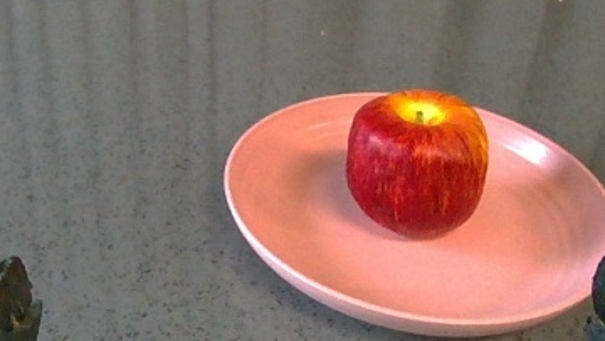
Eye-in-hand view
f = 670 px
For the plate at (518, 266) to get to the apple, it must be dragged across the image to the left.
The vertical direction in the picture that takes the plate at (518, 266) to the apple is up.
